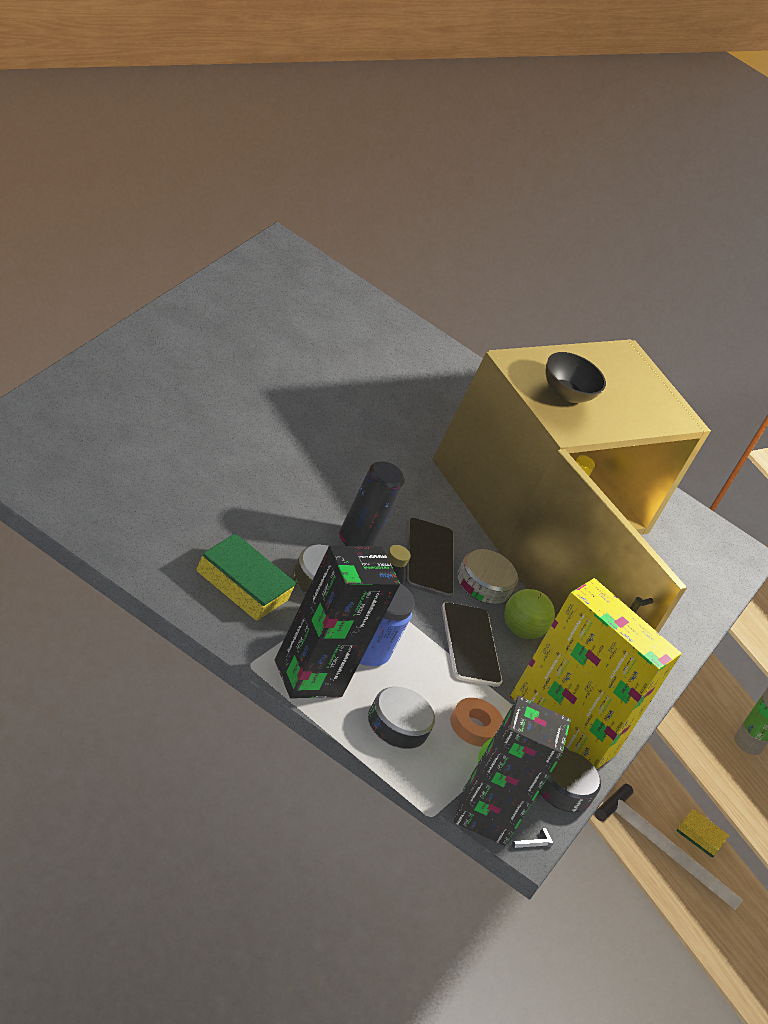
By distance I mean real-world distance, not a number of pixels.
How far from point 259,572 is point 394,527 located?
1.000 feet

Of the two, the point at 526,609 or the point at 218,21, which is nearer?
the point at 526,609

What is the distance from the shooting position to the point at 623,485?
3.421 metres

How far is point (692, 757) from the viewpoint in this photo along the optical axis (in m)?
4.023

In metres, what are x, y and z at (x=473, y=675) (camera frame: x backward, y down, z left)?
(-2.995, 0.225, -0.123)

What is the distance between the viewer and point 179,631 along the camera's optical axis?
286.4 centimetres

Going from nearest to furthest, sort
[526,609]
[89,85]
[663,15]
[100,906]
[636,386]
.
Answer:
[526,609], [636,386], [100,906], [89,85], [663,15]

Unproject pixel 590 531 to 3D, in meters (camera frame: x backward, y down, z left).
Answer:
(-3.068, 0.027, -0.291)

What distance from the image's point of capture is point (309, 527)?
122.63 inches

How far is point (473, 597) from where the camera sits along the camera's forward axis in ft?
10.256

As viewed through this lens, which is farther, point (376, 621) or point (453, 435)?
point (453, 435)

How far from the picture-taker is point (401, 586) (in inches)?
115.08

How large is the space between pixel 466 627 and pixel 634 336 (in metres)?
2.682

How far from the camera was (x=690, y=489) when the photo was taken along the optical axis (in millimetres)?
5199

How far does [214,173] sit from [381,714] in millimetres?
2886

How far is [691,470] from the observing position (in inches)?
207.10

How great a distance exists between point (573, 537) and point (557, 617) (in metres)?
0.221

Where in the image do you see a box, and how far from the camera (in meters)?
[512,770], 2.710 meters
